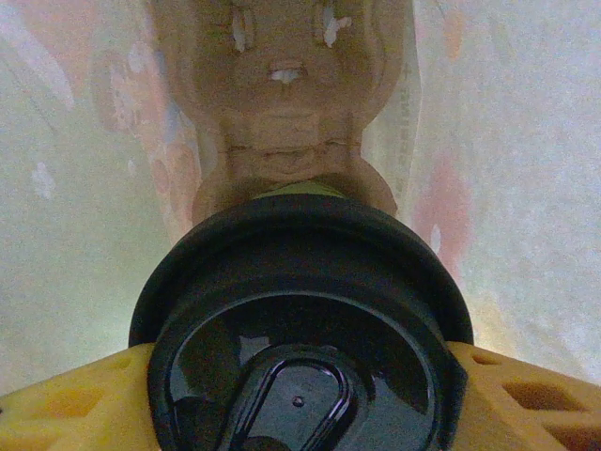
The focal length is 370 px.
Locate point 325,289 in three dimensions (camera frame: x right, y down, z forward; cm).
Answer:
(0.5, 1.1, 6.5)

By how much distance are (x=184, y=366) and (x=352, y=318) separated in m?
0.035

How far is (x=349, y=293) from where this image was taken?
0.214 ft

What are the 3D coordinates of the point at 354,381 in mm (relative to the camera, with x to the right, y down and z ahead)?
(11, 30, 72)

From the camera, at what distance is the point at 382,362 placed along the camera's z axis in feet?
0.234

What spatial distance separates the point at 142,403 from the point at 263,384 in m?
0.027

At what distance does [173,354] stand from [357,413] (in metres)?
0.039

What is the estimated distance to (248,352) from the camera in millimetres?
71

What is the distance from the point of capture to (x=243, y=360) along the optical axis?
72 mm

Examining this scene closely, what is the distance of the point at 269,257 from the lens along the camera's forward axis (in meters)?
0.070

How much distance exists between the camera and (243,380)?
0.073 m

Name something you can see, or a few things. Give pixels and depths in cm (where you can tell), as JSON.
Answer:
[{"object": "brown cup holder", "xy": [282, 103]}, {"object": "takeout coffee", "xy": [300, 319], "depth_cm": 6.9}, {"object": "black lid", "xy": [282, 234], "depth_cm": 7.8}]

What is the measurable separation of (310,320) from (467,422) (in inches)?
1.61

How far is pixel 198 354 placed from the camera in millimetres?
72

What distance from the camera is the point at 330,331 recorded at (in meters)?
0.069
